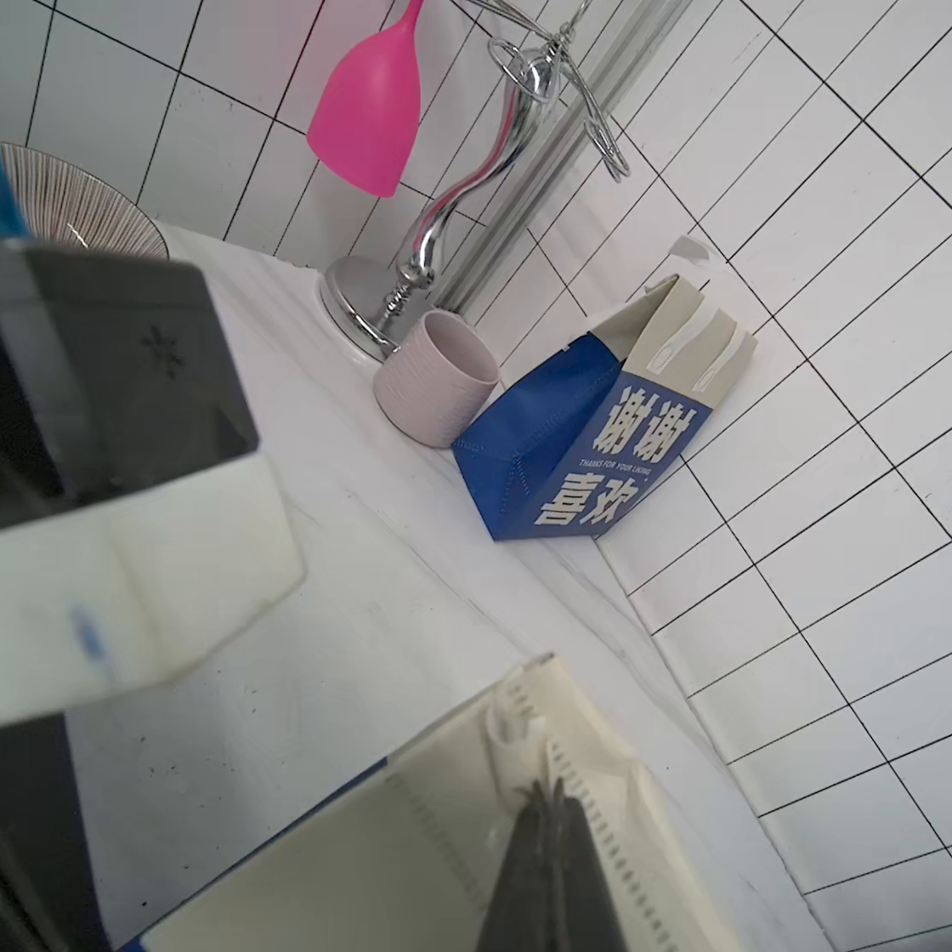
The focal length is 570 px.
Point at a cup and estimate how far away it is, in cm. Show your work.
Position in the image: (439, 373)
Opposite edges: (399, 428), (474, 332)
Span in pixels = sqrt((474 - 399)^2 + (428 - 332)^2) = 122 px
True span: about 12.3 cm
Depth = focal length * true span / span in pixels = 570 * 12.3 / 122 = 57.5 cm
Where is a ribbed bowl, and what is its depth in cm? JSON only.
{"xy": [76, 210], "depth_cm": 38.9}
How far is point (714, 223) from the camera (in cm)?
62.9
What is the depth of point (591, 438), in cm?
50.9
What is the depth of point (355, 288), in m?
0.61
